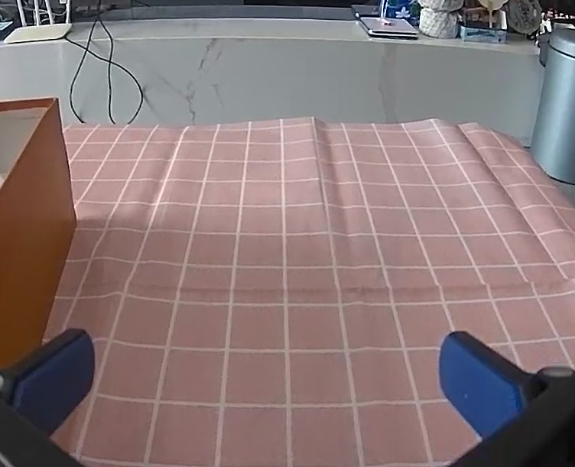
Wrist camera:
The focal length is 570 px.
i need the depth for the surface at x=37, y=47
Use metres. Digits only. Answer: 1.463
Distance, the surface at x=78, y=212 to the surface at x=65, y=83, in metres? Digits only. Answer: 1.195
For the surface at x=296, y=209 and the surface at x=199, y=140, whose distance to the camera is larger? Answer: surface at x=199, y=140
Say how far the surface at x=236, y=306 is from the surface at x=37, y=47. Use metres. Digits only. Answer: 1.391
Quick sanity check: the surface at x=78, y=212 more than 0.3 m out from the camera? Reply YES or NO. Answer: YES
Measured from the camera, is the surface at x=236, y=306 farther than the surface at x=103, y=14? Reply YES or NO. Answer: NO
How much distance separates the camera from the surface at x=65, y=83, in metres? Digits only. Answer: 1.526
